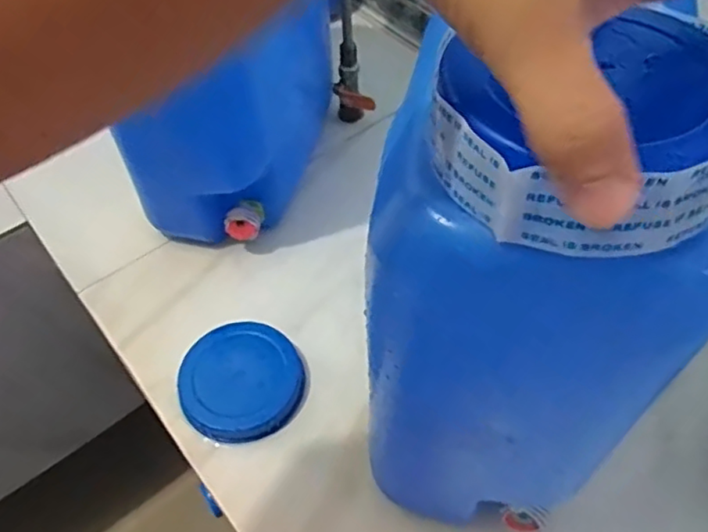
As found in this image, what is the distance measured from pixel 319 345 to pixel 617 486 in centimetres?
32.2

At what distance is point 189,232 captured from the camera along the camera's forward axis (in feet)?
2.336

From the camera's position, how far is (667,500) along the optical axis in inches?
22.45

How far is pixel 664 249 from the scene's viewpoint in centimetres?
23.0

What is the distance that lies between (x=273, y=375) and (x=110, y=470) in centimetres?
95.9

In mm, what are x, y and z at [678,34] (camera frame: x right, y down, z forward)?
(137, -98, 261)

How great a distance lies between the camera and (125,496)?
139.0cm

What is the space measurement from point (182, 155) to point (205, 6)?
1.505 feet

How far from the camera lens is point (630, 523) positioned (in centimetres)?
56.8

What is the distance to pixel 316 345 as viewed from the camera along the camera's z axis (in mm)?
648

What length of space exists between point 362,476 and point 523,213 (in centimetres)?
41.5

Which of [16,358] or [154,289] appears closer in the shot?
[154,289]

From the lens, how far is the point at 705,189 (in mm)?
214

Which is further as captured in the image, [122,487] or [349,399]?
[122,487]

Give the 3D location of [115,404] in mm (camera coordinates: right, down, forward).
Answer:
(-407, 237, 1056)

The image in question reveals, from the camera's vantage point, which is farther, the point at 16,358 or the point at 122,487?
the point at 122,487

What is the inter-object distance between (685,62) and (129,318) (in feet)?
1.930

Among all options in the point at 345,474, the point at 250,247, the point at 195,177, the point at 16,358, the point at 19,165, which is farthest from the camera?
the point at 16,358

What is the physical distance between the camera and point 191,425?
23.46 inches

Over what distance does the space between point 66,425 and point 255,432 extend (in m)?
0.576

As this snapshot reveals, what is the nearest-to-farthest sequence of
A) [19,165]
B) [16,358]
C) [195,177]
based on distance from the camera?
[19,165] → [195,177] → [16,358]

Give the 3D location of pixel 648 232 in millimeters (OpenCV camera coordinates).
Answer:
(106, -12, 222)

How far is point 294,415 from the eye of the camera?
1.998ft
